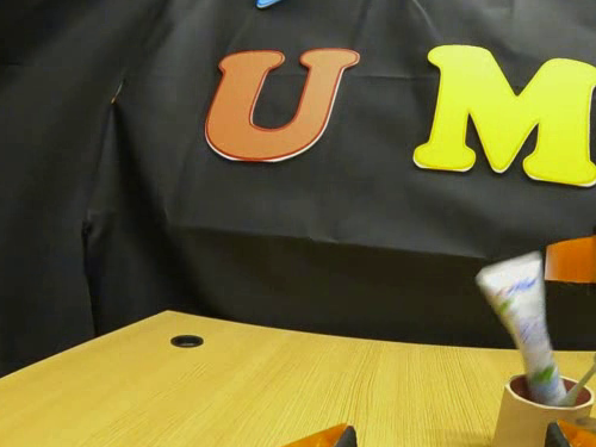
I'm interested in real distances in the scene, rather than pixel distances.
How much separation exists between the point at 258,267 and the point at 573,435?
0.611 meters

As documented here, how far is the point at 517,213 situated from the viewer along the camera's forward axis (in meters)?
0.561

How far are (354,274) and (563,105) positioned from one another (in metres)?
0.528

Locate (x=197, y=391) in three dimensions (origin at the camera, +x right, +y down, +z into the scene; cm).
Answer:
(-13.3, 20.3, 39.5)

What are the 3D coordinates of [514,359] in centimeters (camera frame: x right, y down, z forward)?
(32.7, 24.2, 48.7)

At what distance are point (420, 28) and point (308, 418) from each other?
30.50 inches

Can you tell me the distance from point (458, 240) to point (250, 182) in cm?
38.3

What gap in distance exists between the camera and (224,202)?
2.296ft

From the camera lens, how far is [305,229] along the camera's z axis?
65.5cm

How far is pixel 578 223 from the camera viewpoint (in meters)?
0.527

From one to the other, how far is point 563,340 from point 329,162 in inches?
21.84

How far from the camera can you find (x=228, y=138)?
2.356ft

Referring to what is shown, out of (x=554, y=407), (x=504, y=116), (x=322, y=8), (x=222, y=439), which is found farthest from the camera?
(x=322, y=8)

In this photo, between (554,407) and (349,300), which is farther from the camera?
(349,300)

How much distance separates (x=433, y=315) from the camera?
1.935 feet

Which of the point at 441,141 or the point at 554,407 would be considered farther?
the point at 441,141

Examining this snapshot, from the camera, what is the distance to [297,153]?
680 millimetres

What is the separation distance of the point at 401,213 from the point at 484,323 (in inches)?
10.17

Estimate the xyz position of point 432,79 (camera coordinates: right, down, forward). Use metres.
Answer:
(0.220, -0.313, 0.639)

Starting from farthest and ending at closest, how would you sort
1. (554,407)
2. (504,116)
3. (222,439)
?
(504,116), (222,439), (554,407)

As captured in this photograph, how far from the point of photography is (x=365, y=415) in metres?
0.349

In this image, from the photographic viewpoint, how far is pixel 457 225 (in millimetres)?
587
